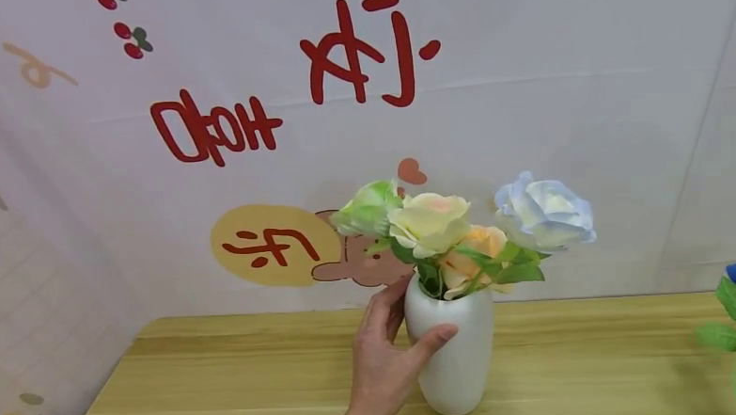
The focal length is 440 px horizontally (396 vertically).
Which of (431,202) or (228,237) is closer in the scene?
(431,202)

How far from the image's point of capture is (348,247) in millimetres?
656

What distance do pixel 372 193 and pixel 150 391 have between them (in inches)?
19.36

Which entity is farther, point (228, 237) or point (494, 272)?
point (228, 237)

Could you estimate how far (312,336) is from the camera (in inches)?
27.10

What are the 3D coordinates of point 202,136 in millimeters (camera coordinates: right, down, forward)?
(-188, -89, 541)

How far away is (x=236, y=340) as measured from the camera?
698 millimetres

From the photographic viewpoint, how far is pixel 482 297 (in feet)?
1.350

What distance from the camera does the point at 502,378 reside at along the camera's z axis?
0.571 meters

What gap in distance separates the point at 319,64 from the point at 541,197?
0.292 meters

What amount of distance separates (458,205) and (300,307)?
1.447 feet

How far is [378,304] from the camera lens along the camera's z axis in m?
0.425

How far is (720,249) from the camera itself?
60.0 cm

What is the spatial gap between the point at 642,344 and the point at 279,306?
0.565 m

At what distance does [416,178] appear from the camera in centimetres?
56.1

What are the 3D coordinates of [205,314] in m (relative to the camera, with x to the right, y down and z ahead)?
(-0.261, 0.192, 0.731)

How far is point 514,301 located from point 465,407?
23.8 cm

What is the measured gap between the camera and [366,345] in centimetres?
40.3

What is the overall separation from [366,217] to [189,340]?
1.536 ft

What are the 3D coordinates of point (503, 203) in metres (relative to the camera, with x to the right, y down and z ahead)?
(0.102, -0.003, 0.323)
